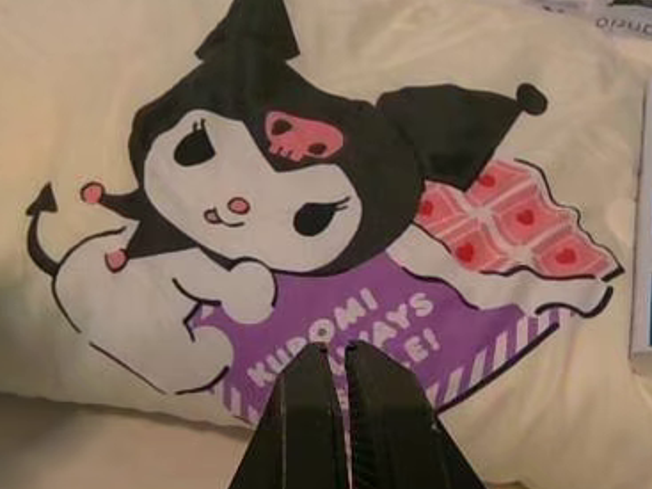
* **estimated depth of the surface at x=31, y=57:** 370 mm.
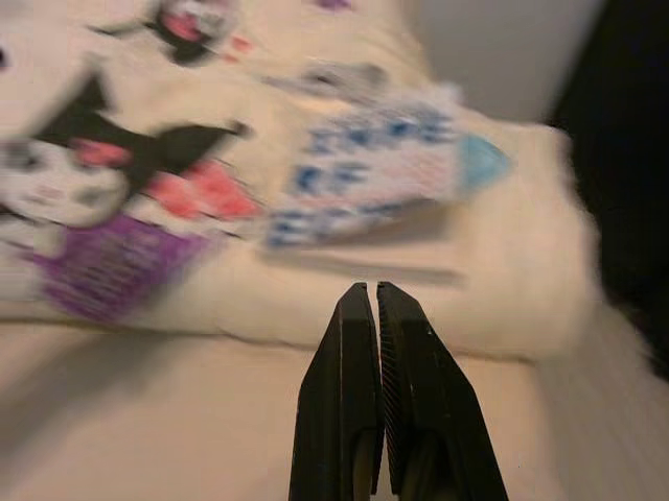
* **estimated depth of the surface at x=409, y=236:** 299 mm.
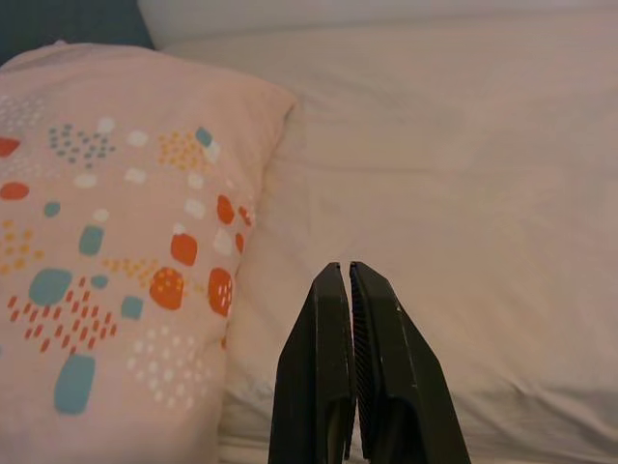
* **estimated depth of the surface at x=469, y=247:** 464 mm.
